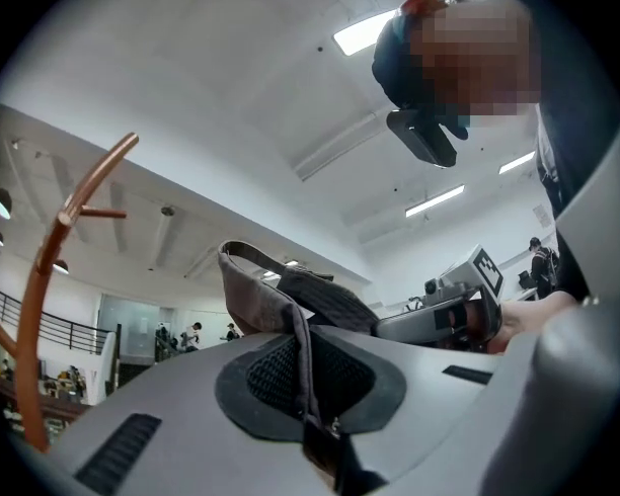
[request] Of pixel x=346, y=213 and pixel x=174, y=283, which is a longer way from the camera?
[reply] Probably pixel x=174, y=283.
[request] How far into the scene is pixel x=181, y=198, counting from the camera, in cm?
[reply] That's 81 centimetres.
[request] please estimate depth for pixel x=200, y=319
Give it in cm.
[reply] Approximately 476 centimetres.
[request] Pixel x=226, y=202 or pixel x=411, y=270, which one's closer?
[reply] It's pixel x=226, y=202.
[request] what is distance of pixel x=240, y=152 to the camera
Give it in cm.
[reply] Around 139 centimetres.
[request] Report the point-to-point distance between pixel x=181, y=198 and pixel x=240, y=152. Give it in cm.
[reply] 91 centimetres
